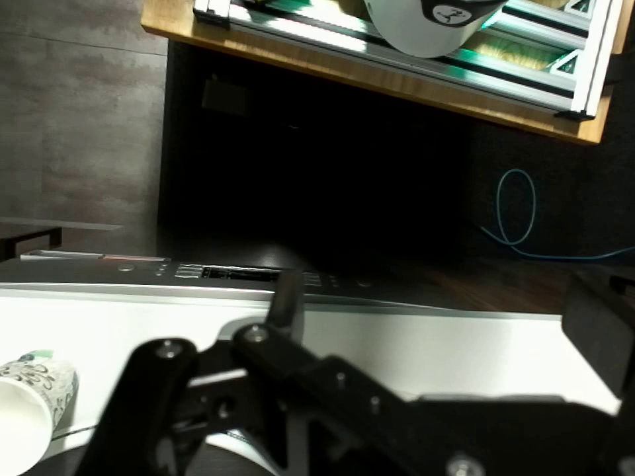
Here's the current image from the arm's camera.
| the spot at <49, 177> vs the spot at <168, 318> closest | spot at <168, 318> |
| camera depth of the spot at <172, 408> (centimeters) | 9 |
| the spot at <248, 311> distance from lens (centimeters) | 56 |
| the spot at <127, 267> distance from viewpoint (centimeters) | 66 |
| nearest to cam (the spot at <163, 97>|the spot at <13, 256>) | spot at <13, 256> |
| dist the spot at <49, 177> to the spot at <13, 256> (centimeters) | 82 |
